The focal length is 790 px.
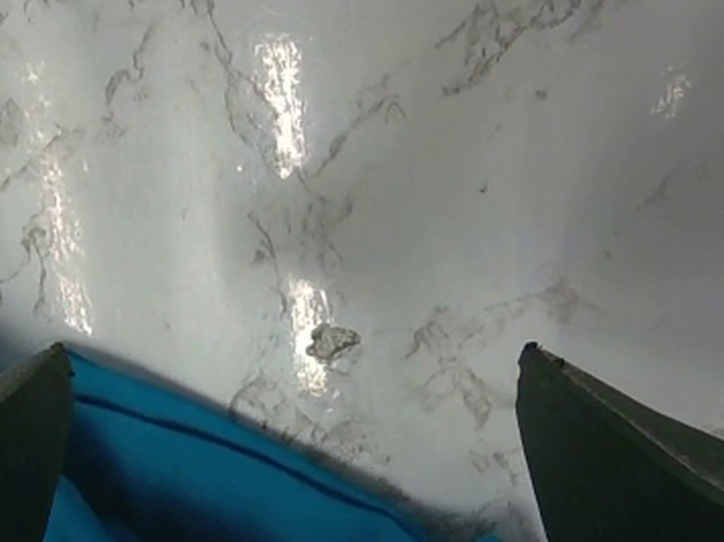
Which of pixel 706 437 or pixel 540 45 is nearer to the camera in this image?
pixel 706 437

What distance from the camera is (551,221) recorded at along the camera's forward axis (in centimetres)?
15.7

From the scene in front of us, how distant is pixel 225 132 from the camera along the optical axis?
16.9cm

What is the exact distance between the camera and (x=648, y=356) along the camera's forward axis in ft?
0.530

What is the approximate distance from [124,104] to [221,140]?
0.96 inches

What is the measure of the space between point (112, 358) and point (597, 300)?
0.385 feet

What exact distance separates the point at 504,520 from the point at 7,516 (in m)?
0.112

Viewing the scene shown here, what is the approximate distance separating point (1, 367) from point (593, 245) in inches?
6.14

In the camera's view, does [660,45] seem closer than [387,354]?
Yes

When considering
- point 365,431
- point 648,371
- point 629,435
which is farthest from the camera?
point 365,431

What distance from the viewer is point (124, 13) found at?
16.5 cm

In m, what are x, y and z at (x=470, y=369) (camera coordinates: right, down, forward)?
(0.023, 0.021, 0.173)

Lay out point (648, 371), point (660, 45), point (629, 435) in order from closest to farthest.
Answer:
point (629, 435) < point (660, 45) < point (648, 371)

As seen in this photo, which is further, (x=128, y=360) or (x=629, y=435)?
(x=128, y=360)

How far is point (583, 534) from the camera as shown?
120 mm

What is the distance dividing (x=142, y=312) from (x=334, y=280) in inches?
2.01

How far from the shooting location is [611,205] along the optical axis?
0.503 ft

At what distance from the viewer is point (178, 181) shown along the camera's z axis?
175 mm

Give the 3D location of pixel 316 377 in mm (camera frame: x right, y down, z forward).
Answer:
(-11, 25, 183)

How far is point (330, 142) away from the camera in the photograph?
16.3 cm

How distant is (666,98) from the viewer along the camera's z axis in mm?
144

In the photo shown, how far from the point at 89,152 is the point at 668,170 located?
0.123m

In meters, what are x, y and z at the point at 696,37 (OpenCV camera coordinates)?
(0.058, -0.040, 0.140)
